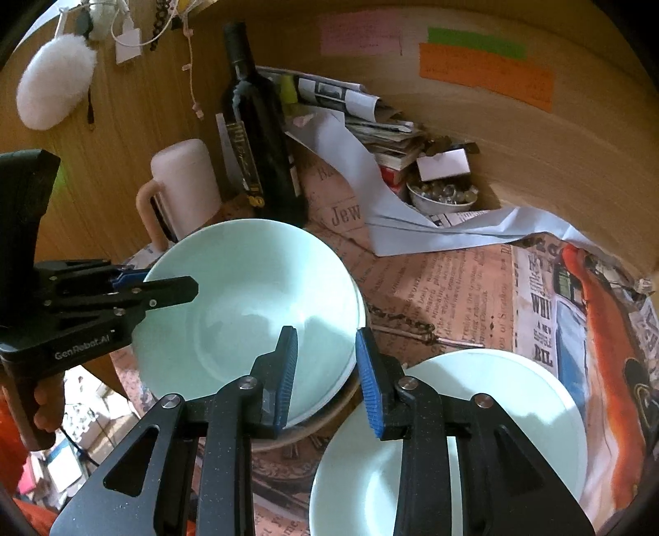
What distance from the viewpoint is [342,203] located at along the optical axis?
0.293 metres

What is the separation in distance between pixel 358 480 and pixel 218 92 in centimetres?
45.4

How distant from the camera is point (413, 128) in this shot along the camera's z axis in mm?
281

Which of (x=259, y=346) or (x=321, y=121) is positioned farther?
(x=321, y=121)

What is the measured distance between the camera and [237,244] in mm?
181

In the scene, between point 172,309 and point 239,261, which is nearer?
point 172,309

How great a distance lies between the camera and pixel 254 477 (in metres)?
0.123

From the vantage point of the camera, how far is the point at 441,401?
0.217ft

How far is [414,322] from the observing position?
210 millimetres

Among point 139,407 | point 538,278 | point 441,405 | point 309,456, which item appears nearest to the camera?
point 441,405

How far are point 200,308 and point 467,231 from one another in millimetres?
306

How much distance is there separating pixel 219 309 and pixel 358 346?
0.115 metres

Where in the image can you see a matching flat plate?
(532, 397)

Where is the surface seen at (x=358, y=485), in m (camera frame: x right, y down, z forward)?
(0.020, 0.120, 0.105)

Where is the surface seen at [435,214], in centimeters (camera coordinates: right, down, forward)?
(14.6, -7.6, 30.2)

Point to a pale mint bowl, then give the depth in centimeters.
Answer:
(247,313), 18.1 centimeters

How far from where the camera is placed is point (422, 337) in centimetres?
19.8

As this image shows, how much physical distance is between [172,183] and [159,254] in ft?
0.305

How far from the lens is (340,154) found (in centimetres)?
28.4
